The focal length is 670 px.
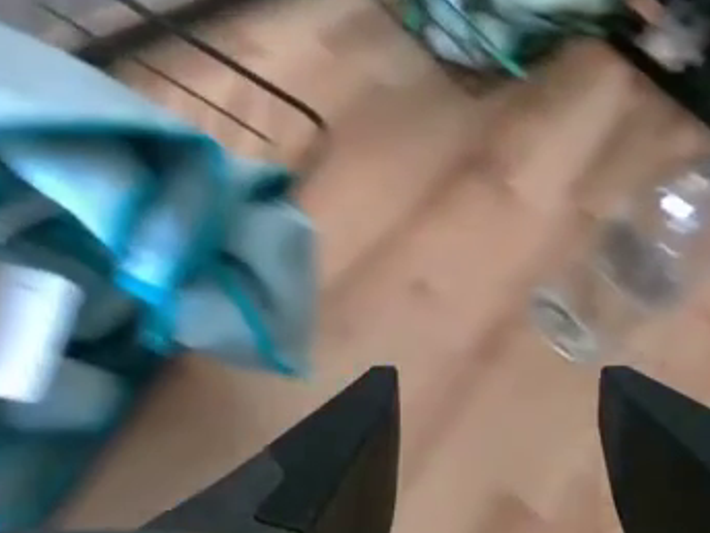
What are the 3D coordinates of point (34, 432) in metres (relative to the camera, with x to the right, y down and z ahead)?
(-0.145, 0.076, 0.323)

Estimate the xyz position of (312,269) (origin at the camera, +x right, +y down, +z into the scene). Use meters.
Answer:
(-0.021, 0.002, 0.347)

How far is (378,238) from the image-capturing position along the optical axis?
1.686 feet

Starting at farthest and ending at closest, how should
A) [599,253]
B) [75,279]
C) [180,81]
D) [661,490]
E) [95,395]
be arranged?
1. [180,81]
2. [599,253]
3. [95,395]
4. [75,279]
5. [661,490]

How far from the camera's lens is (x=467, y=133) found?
60.8cm

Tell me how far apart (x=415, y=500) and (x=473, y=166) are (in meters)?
0.302

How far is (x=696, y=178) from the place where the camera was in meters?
0.388

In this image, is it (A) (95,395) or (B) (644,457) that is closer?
(B) (644,457)

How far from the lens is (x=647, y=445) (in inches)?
3.19

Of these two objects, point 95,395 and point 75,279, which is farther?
point 95,395

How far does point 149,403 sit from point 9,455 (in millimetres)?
89

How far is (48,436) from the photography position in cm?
33.4

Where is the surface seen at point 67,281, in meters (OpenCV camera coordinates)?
(-0.111, 0.006, 0.277)

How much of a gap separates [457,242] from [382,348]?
0.401 feet

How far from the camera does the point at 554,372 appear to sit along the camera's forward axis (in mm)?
500

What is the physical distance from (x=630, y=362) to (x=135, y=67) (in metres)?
0.451

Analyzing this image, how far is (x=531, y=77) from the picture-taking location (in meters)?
0.691

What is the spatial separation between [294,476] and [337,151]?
49.0 cm

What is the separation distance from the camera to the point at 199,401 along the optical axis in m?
0.408

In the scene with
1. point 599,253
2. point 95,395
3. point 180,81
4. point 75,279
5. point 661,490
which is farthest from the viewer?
point 180,81

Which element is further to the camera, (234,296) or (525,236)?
(525,236)

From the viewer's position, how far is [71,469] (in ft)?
1.173

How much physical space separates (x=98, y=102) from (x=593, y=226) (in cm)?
46.4
